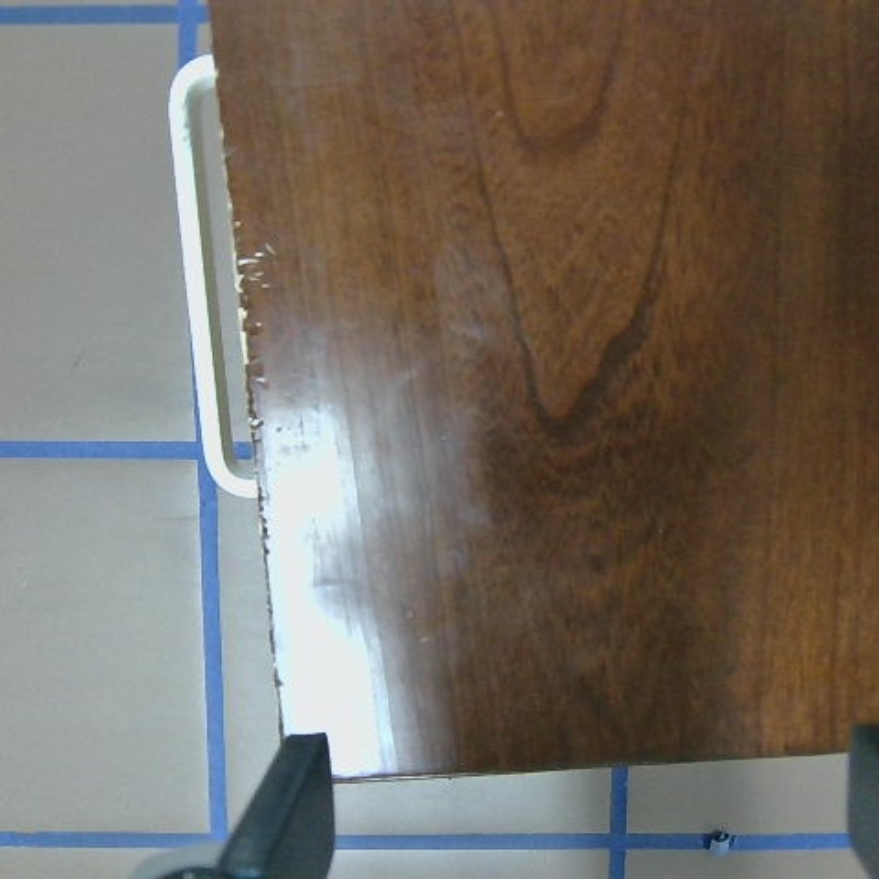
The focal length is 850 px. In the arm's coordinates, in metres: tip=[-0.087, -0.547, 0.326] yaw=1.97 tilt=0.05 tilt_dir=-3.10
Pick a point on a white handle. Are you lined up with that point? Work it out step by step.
White handle: at (193, 83)
Spot straight below the gripper: (552, 592)
Error right in the image: about -0.127 m
Error up in the image: about 0.182 m
Image right, in the arm's axes = (cos(yaw), sin(yaw)) = (cos(1.97), sin(1.97)) = (-0.389, 0.921)
Image up, in the arm's axes = (-sin(yaw), cos(yaw)) = (-0.921, -0.389)
Move = error right * image right + error up * image up = -0.127 * (-0.389, 0.921) + 0.182 * (-0.921, -0.389) = (-0.118, -0.188) m
New position = tip + move = (-0.087, -0.547) + (-0.118, -0.188) = (-0.205, -0.735) m
Length of the move = sqrt((-0.118)^2 + (-0.188)^2) = 0.222 m
Lined up (within 0.02 m)? 0.222 >= 0.02, so no
